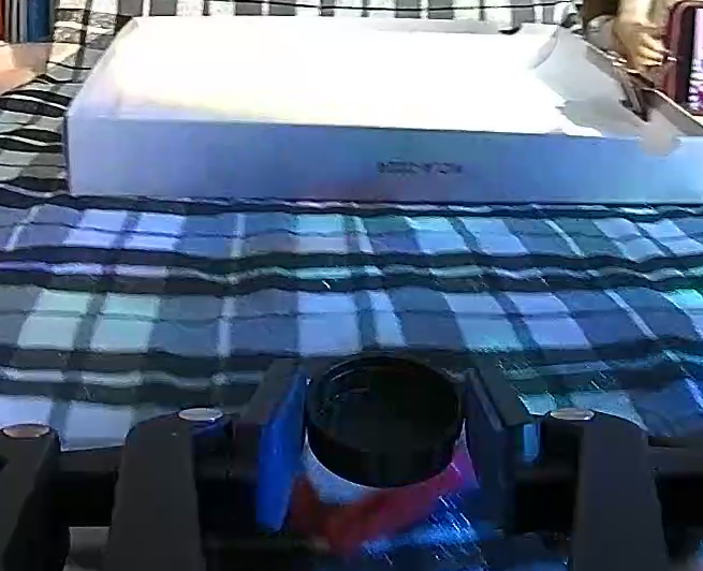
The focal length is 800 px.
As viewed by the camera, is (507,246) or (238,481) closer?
(238,481)

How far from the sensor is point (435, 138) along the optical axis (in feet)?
1.10

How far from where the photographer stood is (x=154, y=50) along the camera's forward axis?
0.50 metres

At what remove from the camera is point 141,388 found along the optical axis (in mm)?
228

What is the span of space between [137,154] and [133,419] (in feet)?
0.47

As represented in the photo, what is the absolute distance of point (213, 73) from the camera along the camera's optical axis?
0.50m

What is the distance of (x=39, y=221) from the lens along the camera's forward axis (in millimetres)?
310

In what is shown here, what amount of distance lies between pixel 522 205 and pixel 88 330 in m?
0.20

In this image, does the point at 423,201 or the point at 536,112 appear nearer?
the point at 423,201

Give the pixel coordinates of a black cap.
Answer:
(383,418)

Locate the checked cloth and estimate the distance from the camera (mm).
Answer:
(235,283), 281 mm

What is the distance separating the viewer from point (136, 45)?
19.36 inches

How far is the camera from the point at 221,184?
0.33 m

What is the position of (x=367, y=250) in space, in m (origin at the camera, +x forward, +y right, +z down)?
(0.303, 0.006, -0.013)

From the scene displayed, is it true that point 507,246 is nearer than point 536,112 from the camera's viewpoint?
Yes

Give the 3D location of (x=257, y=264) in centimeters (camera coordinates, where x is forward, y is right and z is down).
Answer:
(29.2, -3.4, -0.7)

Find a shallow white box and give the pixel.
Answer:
(383, 110)

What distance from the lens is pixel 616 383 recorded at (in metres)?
0.24

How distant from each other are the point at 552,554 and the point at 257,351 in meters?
0.11

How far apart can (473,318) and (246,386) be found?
0.08 m
